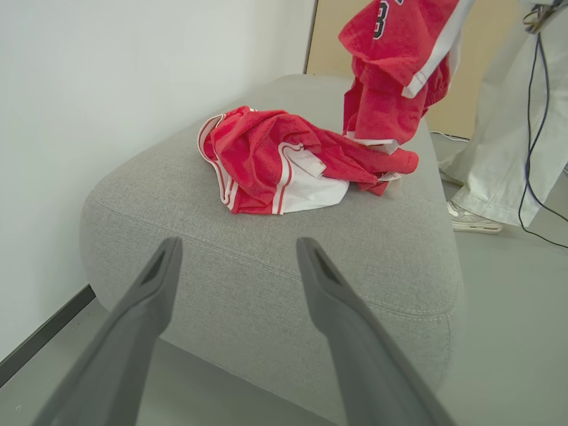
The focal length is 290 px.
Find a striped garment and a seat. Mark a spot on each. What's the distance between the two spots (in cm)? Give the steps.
Striped garment: at (275, 165), depth ~ 35.2 cm
Seat: at (251, 284), depth ~ 35.5 cm
Difference across the image ~ 14.9 cm
Depth difference = 35.5 - 35.2 = 0.3 cm
Distance = sqrt(difference across the image**2 + depth difference**2) = sqrt(14.9**2 + 0.3**2) = 14.9 cm
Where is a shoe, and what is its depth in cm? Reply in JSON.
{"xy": [470, 218], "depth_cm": 97.5}
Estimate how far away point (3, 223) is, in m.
0.470
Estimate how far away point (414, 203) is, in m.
0.423
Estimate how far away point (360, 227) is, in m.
0.371
